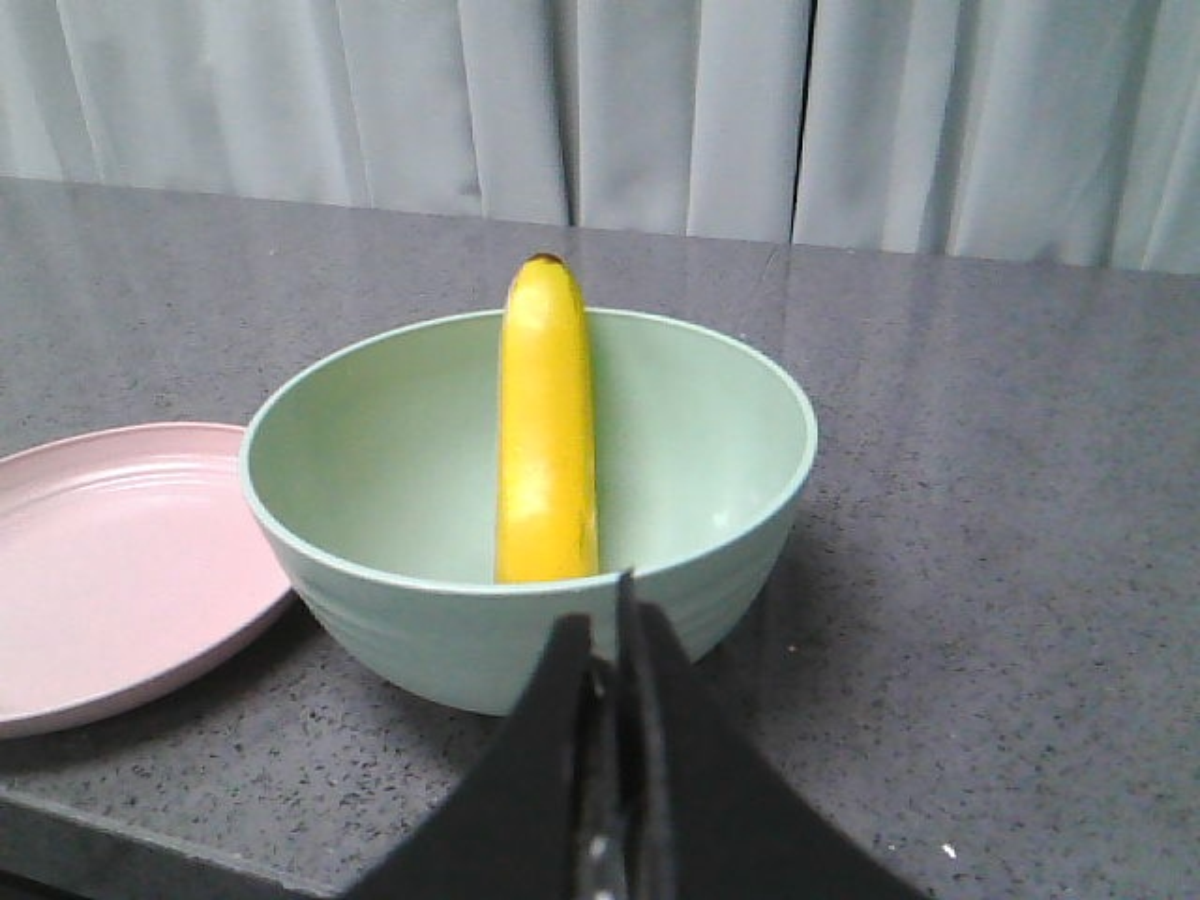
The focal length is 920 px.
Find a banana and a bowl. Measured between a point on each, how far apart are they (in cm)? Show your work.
Banana: at (548, 435), depth ~ 36.2 cm
Bowl: at (368, 454), depth ~ 38.6 cm
Offset across the image ~ 7.7 cm
Depth offset = 38.6 - 36.2 = 2.4 cm
Distance = sqrt(offset across the image**2 + depth offset**2) = sqrt(7.7**2 + 2.4**2) = 8.1 cm
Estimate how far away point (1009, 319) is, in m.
0.640
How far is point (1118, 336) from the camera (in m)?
0.613
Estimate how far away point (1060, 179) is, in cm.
70.1
